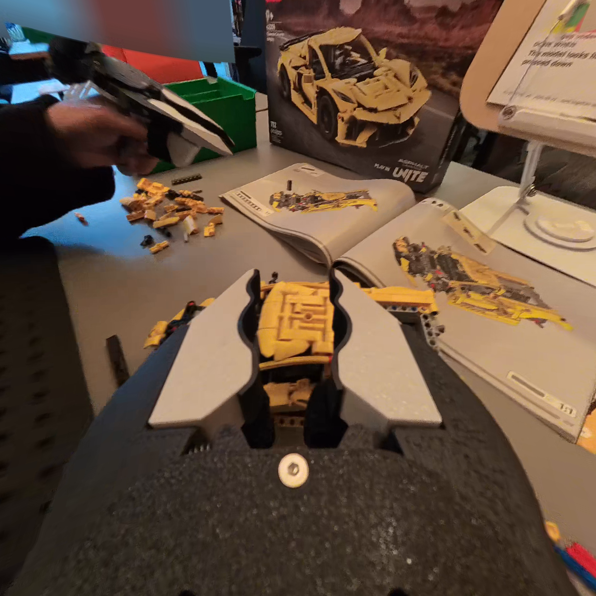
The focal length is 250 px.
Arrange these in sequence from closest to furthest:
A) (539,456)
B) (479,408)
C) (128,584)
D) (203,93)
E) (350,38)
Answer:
(128,584) < (479,408) < (539,456) < (350,38) < (203,93)

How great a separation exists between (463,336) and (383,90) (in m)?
0.377

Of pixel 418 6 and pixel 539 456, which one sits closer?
pixel 539 456

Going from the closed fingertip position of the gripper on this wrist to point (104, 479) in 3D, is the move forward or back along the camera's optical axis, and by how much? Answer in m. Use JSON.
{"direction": "back", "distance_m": 0.101}

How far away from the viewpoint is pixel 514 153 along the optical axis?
184.8cm

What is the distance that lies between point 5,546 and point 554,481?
0.339 meters

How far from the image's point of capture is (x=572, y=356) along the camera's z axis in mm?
226

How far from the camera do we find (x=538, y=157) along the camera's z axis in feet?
1.032

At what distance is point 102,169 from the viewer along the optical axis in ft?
1.088

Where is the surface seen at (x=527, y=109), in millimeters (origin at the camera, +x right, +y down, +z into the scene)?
(225, -185, 245)

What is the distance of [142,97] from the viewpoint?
27.9cm

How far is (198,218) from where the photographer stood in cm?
39.8

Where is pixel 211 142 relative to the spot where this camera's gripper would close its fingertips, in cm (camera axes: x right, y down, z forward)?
(-10.9, -18.2, 16.4)

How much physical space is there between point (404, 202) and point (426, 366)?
34.7 cm

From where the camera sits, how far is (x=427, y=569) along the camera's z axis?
0.126 feet

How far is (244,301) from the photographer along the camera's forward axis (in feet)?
0.345

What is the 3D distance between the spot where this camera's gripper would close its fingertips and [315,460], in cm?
11.2

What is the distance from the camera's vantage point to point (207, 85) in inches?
24.22

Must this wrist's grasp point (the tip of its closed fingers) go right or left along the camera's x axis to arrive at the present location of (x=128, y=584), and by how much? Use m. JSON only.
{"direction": "left", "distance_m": 0.024}

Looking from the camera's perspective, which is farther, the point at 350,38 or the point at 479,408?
the point at 350,38

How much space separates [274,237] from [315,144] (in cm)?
27.9

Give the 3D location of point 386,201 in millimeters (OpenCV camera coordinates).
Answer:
(124, -136, 351)

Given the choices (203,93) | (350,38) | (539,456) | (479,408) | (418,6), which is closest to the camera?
(479,408)

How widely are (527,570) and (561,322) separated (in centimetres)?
30.8

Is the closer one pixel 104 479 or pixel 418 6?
pixel 104 479

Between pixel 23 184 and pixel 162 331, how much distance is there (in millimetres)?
261

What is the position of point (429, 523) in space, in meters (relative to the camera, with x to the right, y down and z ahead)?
(0.023, 0.039, 0.043)
